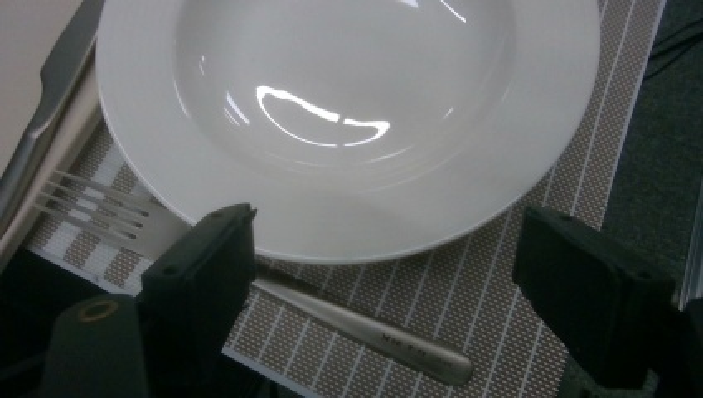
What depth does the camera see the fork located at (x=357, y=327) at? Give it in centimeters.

Somewhere near 14.6 cm.

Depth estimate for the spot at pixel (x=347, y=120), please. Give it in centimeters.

Somewhere near 16.9 cm.

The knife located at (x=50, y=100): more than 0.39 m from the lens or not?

no

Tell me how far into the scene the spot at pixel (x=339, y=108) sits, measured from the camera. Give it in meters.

Somewhere near 0.171 m.

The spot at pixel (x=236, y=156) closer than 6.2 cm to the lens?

no

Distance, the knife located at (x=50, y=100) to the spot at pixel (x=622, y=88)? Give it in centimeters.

I get 28.0 cm.

